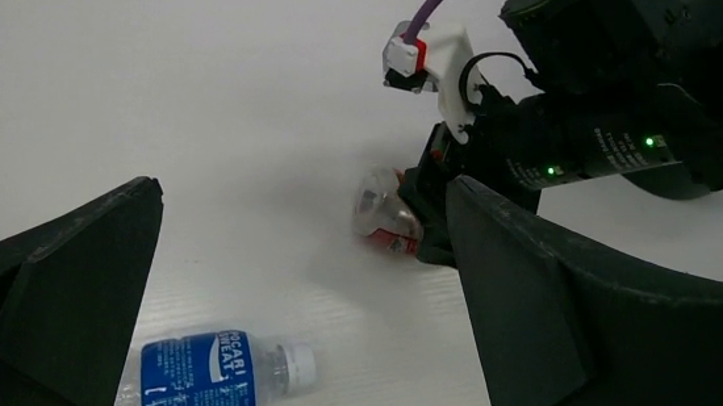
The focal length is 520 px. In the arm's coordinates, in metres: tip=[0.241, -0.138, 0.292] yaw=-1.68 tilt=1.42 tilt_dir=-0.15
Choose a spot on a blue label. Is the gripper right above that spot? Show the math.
Blue label: pixel (199, 390)
Spot straight below the gripper: (240, 326)
Gap right in the picture ≈ -0.023 m
Gap up in the picture ≈ -0.043 m
Picture right, in the arm's axes = (cos(yaw), sin(yaw)) = (cos(-1.68), sin(-1.68)) = (-0.109, -0.994)
Picture up, in the arm's axes = (-sin(yaw), cos(yaw)) = (0.994, -0.109)
Move = gap right × picture right + gap up × picture up = -0.023 × (-0.109, -0.994) + (-0.043) × (0.994, -0.109) = (-0.040, 0.028) m
Target = tip + move = (0.241, -0.138) + (-0.040, 0.028) = (0.201, -0.110) m
Length of the move = √((-0.040)² + 0.028²) = 0.049 m
Lined up (within 0.02 m)? 0.049 ≥ 0.02, so no
